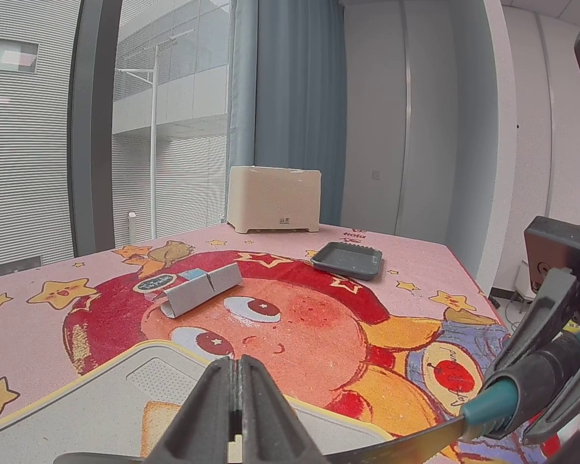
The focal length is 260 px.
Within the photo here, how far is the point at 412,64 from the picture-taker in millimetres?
2309

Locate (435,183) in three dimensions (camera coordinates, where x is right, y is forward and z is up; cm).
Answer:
(146.7, 245.8, 46.8)

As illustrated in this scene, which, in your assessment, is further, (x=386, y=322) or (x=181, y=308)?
(x=386, y=322)

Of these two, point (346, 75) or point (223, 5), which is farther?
point (346, 75)

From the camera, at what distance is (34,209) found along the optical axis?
0.502 m

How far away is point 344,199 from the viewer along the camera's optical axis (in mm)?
2797

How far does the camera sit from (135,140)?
773 mm

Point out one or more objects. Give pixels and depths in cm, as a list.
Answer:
- bread (154,425): 10.8 cm

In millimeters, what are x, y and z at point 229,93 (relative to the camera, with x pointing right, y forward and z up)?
(-233, 985, 593)

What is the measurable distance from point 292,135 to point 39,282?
1.415m

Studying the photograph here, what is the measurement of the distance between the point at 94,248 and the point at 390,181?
2.633 meters

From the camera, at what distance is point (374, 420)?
0.144 metres

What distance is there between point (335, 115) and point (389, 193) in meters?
0.964

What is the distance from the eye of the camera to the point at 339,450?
0.386ft

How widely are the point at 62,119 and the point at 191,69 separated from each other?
0.622 m

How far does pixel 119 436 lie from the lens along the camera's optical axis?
0.094 meters

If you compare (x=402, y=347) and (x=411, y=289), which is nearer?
(x=402, y=347)

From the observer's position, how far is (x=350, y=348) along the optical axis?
0.727ft
